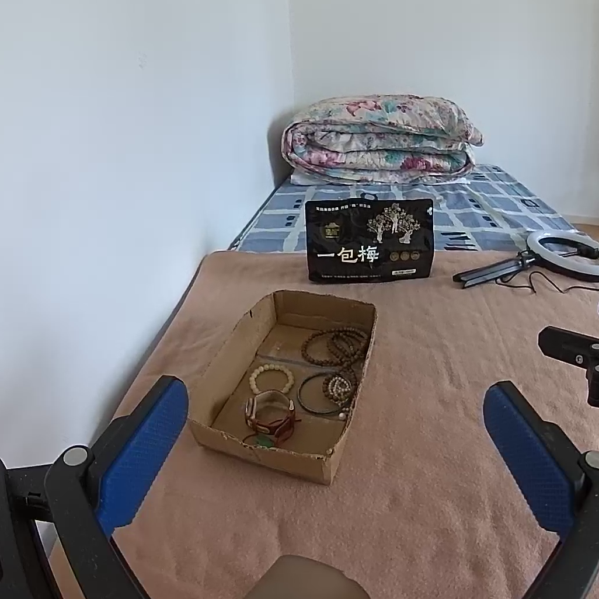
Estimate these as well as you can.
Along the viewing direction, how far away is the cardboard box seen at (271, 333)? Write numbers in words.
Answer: Twenty-one inches.
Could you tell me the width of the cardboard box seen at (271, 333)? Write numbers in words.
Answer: Seven inches.
